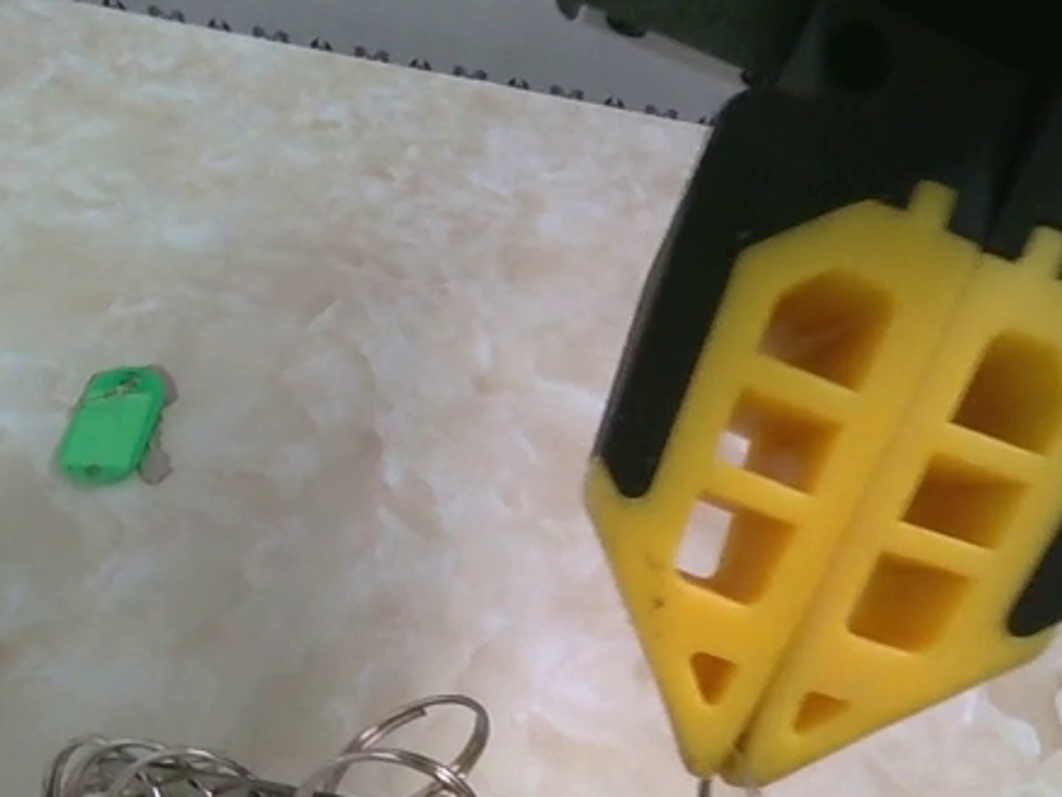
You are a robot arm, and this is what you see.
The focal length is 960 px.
**Question:** Measure the width of the green tag from the image.
**Answer:** roughly 2.7 cm

**Question:** Work out how far the green tag is from the camera's viewpoint.
**Answer:** roughly 28.9 cm

